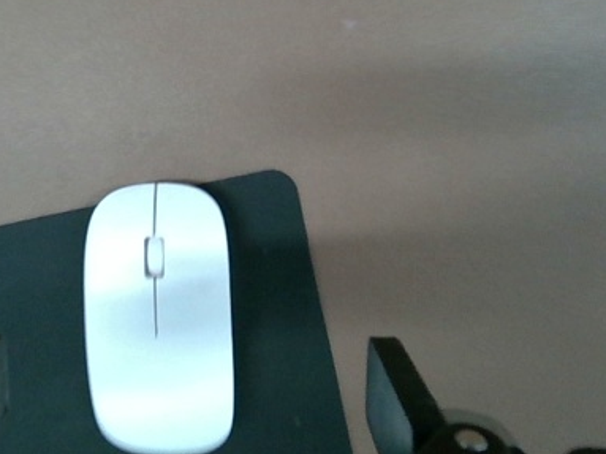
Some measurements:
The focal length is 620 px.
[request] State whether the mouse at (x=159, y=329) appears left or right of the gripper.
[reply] left
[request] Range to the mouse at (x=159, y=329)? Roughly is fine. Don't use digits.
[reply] twenty-four centimetres
